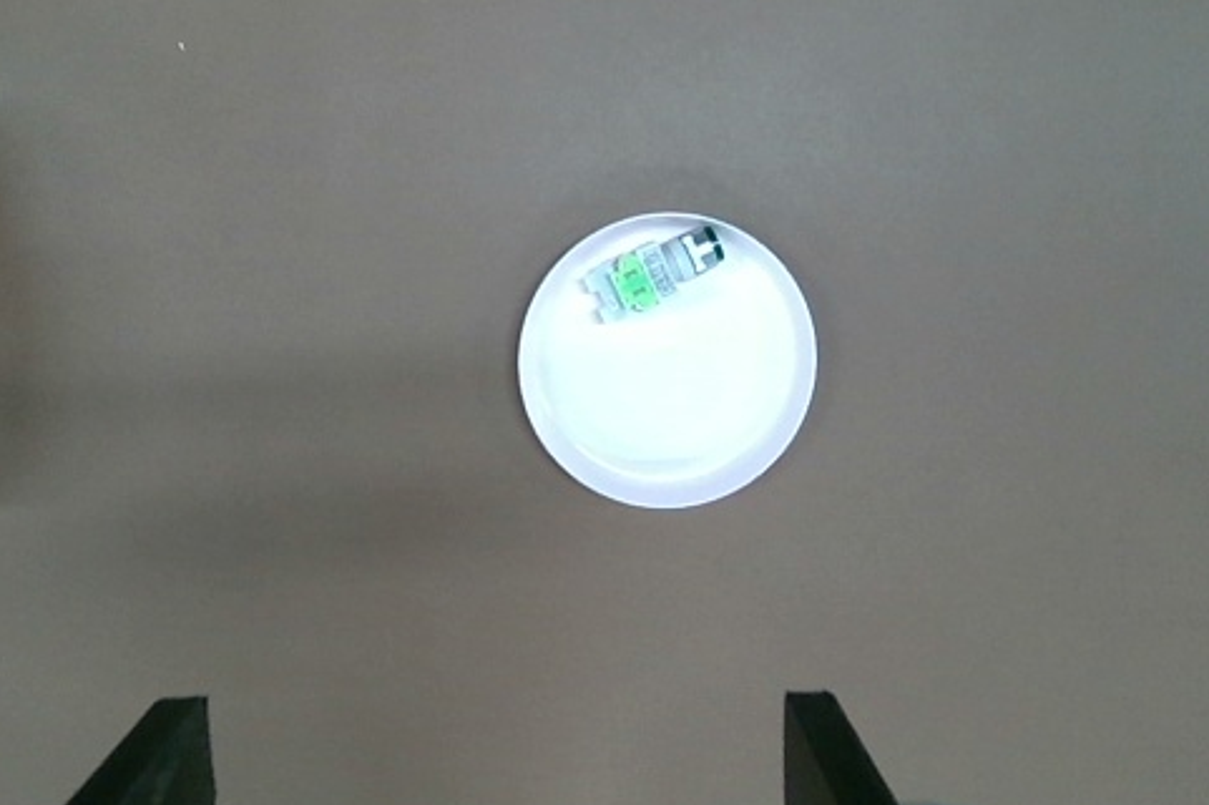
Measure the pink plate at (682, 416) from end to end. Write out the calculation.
Real size ≈ 18.5 cm
Edges: (561, 466), (773, 254)
Apparent size = √((773 - 561)² + (466 - 254)²) = 300 px
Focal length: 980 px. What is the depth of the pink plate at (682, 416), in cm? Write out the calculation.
Depth = focal length × real size / apparent size = 980 × 18.5 / 300 = 60.4 cm
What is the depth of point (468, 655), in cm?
64.1
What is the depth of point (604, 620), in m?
0.640
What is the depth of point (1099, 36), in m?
0.595
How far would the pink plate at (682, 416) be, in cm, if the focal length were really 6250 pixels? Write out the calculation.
Depth = focal length × real size / apparent size = 6250 × 18.5 / 300 = 385.4 cm
